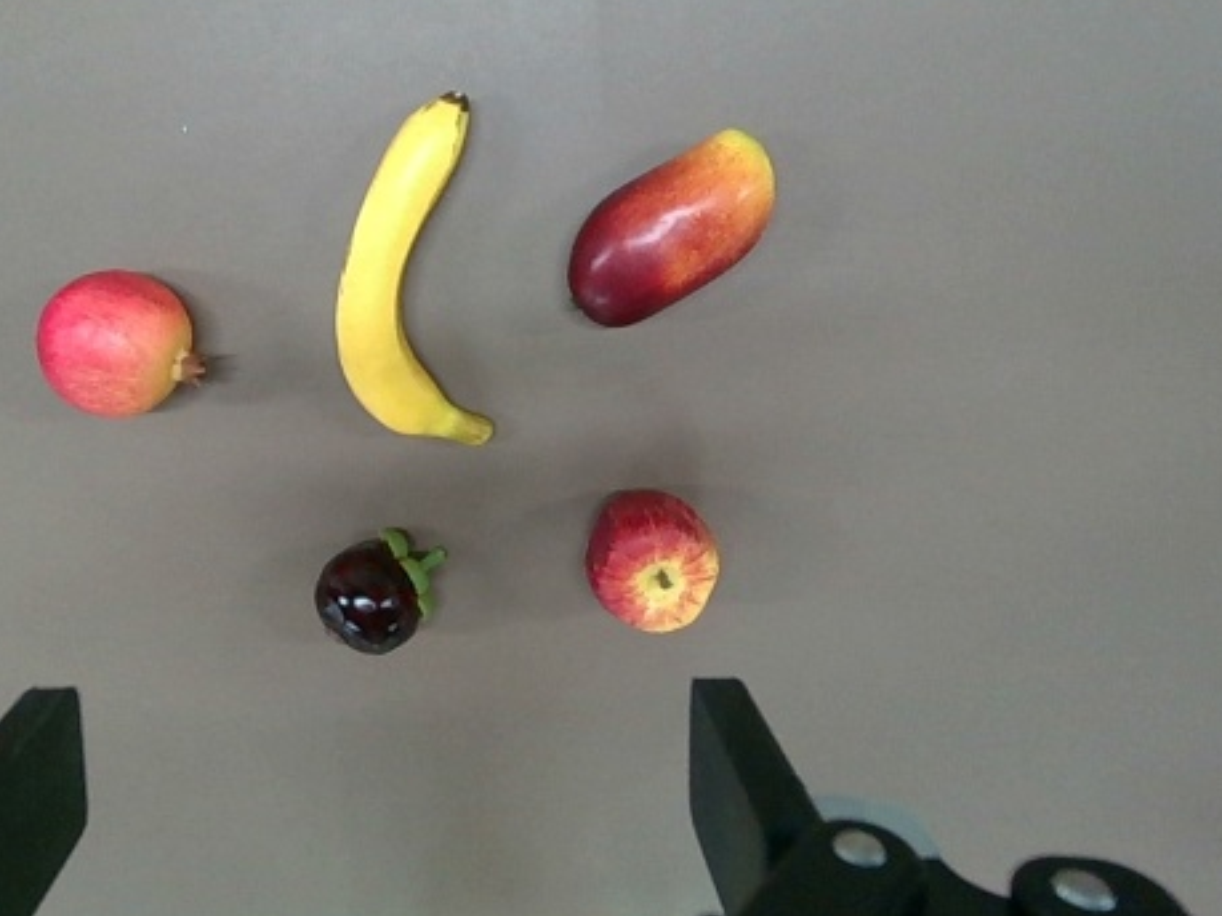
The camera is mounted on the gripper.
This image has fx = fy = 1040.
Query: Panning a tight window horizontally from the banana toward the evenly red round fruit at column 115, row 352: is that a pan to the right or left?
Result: Left.
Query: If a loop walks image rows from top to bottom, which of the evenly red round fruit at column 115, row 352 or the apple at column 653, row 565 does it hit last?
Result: The apple.
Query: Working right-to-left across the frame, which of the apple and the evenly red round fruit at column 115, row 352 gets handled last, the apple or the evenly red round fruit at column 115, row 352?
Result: The evenly red round fruit.
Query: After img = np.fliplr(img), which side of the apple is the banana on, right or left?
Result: Right.
